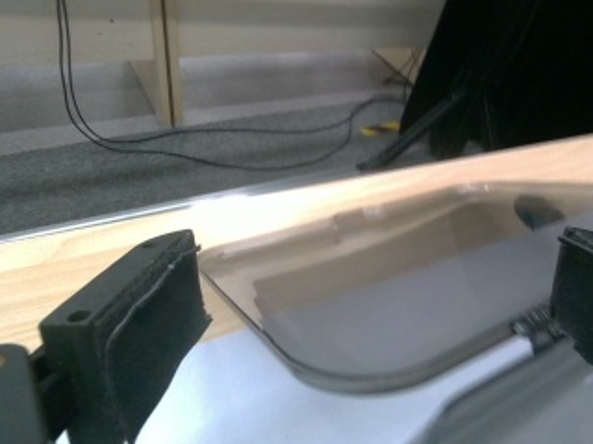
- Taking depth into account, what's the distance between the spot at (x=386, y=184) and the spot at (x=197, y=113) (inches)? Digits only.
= 49.4
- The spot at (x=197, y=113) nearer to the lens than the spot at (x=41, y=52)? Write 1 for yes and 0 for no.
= 0
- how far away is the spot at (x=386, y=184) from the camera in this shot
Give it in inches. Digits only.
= 12.5
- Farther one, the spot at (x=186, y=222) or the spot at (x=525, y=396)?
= spot at (x=186, y=222)
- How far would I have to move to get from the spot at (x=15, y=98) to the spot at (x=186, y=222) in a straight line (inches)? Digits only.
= 55.6
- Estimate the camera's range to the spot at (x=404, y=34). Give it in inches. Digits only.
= 58.4
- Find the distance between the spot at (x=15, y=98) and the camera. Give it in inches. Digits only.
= 53.2
